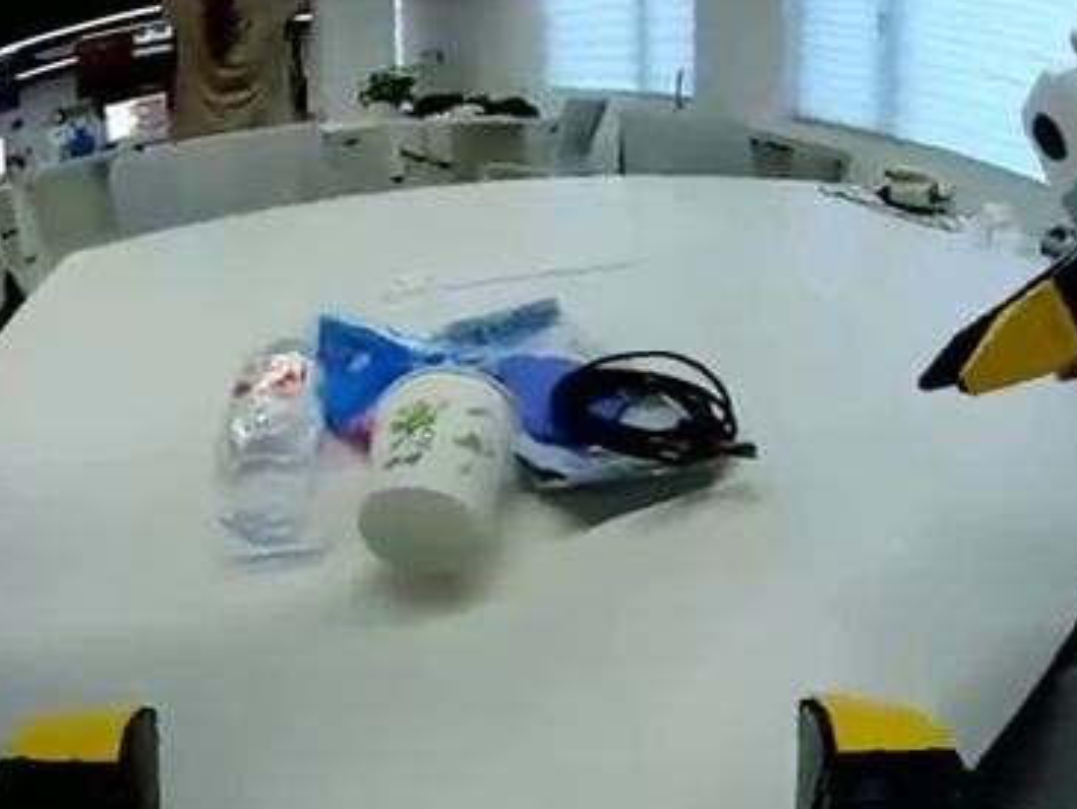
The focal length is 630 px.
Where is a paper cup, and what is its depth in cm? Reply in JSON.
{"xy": [432, 473], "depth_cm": 25.1}
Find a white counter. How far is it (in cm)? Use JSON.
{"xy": [491, 710], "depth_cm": 21.3}
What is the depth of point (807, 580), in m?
0.26
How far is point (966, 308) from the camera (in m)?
0.62
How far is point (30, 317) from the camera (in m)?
0.63
